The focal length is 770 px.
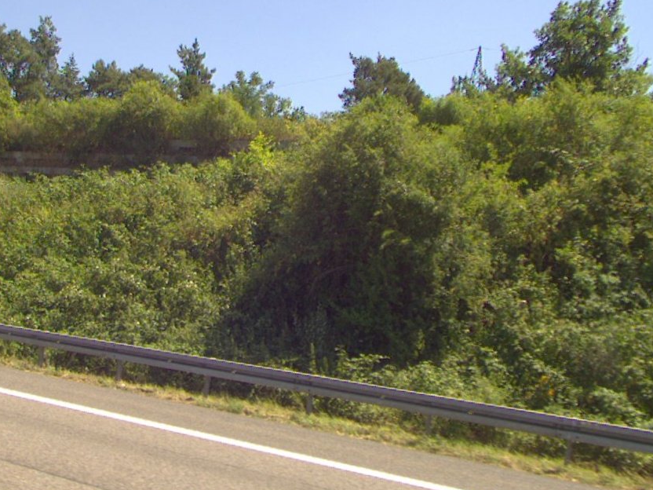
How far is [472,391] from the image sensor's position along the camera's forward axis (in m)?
15.0

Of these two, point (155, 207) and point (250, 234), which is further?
point (155, 207)

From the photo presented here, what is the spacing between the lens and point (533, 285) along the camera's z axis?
55.6 feet

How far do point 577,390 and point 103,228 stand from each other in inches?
564

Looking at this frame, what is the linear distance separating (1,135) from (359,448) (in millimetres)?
25135

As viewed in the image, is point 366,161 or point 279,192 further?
point 279,192

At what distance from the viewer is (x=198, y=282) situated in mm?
18493

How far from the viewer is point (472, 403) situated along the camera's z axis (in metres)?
13.9

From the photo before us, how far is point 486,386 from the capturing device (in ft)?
45.4

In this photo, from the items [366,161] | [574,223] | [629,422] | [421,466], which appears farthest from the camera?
[574,223]

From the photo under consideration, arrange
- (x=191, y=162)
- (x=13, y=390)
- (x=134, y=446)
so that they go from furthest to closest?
(x=191, y=162), (x=13, y=390), (x=134, y=446)

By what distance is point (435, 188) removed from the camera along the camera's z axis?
56.9 feet

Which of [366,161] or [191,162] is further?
[191,162]

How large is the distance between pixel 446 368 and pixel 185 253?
280 inches

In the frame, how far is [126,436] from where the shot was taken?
881cm

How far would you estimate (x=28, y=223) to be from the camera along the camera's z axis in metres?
23.7

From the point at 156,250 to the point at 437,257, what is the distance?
24.6 feet

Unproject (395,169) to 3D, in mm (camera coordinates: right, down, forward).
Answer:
(1420, -1569, 17708)

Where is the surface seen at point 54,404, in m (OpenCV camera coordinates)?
(-3.81, 2.15, 10.36)

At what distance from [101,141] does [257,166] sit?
936 centimetres

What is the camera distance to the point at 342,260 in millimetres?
18635

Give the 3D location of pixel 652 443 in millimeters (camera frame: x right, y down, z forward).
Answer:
(4326, 2624, 11512)

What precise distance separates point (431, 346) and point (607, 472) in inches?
197
